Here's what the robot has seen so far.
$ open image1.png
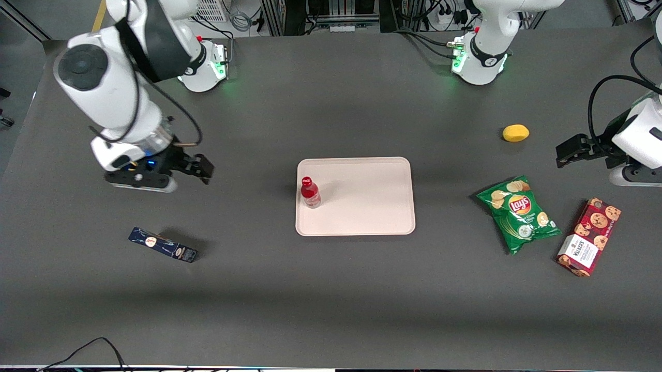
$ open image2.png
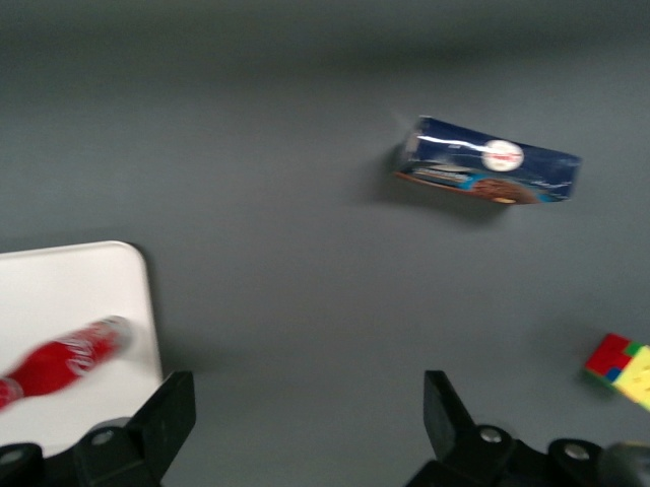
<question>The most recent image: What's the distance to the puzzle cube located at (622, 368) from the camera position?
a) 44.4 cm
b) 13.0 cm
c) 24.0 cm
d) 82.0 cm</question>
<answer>a</answer>
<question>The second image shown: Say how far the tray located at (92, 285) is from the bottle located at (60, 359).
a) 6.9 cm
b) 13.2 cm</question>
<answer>b</answer>
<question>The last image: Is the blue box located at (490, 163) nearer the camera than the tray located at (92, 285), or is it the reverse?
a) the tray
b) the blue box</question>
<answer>b</answer>
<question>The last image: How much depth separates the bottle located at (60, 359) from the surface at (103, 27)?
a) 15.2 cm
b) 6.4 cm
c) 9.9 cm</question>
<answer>c</answer>
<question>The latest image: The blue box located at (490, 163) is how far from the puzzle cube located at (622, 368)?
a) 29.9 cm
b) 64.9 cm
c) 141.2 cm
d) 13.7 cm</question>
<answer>a</answer>
